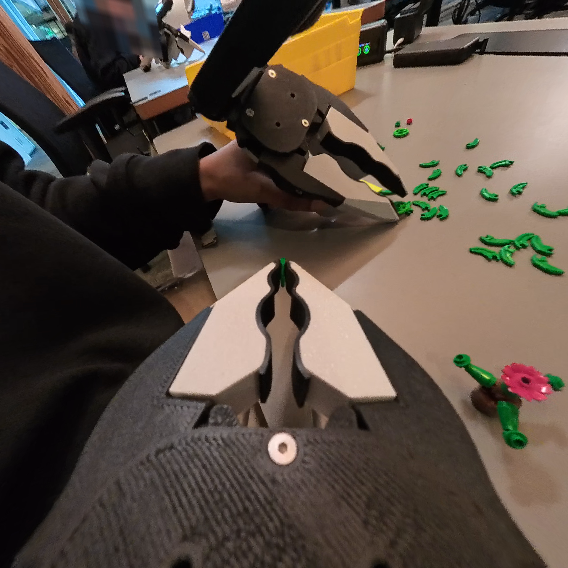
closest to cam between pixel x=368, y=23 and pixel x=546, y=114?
pixel x=546, y=114
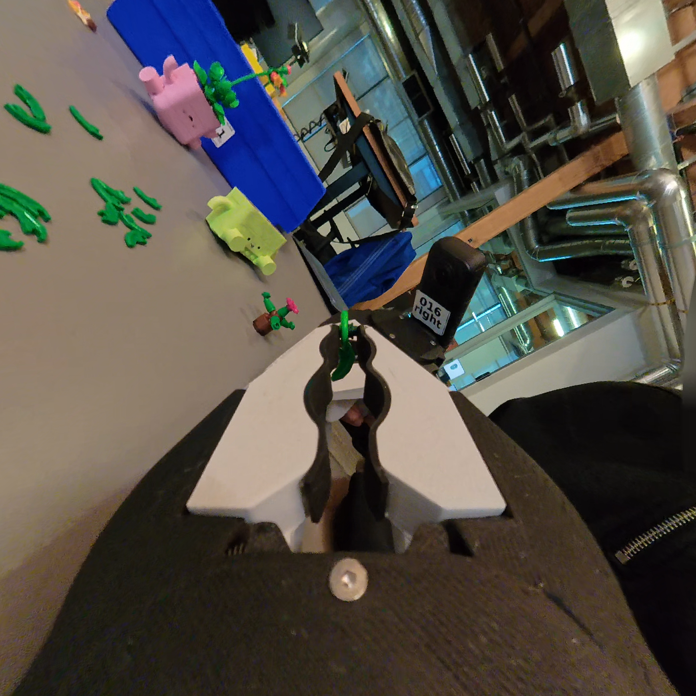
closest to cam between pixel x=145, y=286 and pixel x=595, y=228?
pixel x=145, y=286
